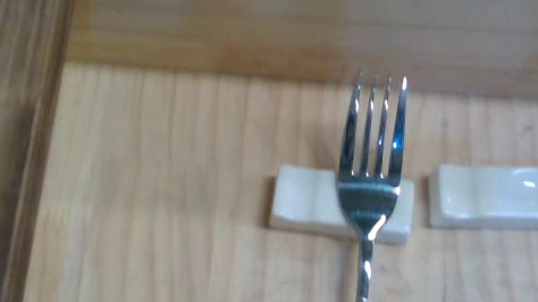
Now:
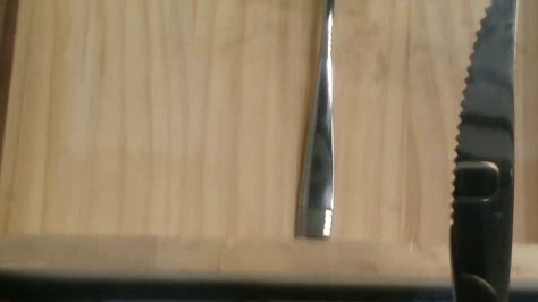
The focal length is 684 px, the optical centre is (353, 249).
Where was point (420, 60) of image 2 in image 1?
out of view
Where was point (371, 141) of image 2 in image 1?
out of view
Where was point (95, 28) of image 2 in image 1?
[92, 278]
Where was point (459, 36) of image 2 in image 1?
[497, 298]
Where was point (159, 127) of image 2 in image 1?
out of view
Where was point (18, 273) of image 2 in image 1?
out of view
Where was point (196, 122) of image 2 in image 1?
out of view
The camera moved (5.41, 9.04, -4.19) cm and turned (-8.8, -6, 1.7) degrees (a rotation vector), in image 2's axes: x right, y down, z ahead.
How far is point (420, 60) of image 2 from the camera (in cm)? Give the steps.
Match in image 1: out of view, so can't triangulate
Estimated depth ≈ 39.5 cm
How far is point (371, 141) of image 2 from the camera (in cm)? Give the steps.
Match in image 1: out of view, so can't triangulate
Estimated depth ≈ 38.8 cm
